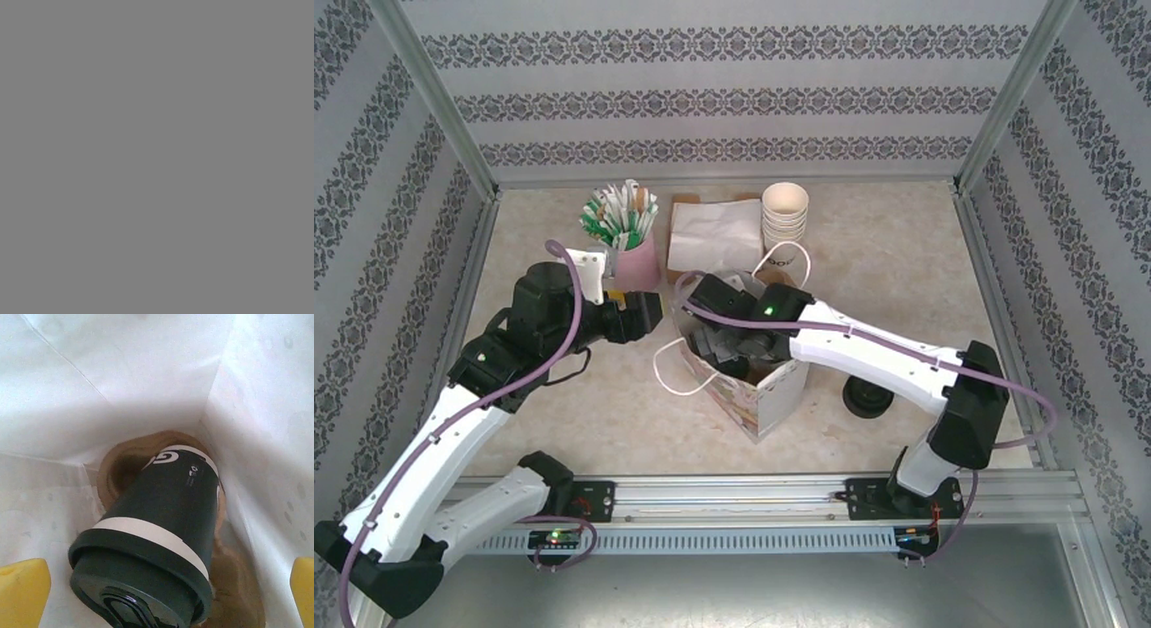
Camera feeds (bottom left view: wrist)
The TCP must translate sideways to align with the takeout coffee at 156,530, by 0.007 meters left.
To aim the arm at the brown pulp tray at 240,596, jog it 0.066 meters right and 0.132 meters down.
The approach depth from the fingertips to the takeout coffee at 156,530 is about 0.038 meters.
